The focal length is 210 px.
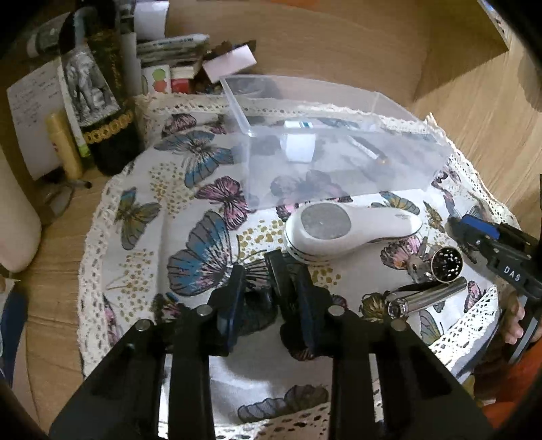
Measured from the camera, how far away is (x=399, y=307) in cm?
11.8

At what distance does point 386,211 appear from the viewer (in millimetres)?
155

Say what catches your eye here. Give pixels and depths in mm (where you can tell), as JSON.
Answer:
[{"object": "wine bottle", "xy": [98, 91]}, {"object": "metal tube", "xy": [427, 298], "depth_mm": 121}, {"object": "white lint remover", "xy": [349, 230], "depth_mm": 129}, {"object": "white adapter", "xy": [298, 149], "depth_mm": 130}, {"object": "clear plastic box", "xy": [339, 162]}]

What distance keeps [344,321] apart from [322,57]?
1.383ft

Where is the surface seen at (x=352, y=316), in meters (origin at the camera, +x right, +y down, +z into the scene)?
(0.032, 0.039, 0.071)

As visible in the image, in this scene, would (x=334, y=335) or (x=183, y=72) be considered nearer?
(x=334, y=335)

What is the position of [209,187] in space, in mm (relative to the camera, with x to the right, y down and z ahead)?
(-55, -28, 178)

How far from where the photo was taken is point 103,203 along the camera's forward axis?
0.158 meters

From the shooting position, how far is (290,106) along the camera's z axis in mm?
293

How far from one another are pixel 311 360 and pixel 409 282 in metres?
0.105

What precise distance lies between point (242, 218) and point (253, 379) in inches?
4.59

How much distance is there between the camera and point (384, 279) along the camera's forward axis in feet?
0.469

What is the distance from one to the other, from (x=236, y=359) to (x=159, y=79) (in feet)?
0.954

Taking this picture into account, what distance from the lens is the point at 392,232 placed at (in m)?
0.147

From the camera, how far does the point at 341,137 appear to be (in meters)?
0.129

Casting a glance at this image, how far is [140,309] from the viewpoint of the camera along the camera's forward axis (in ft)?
0.341

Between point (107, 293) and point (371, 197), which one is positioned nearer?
point (107, 293)
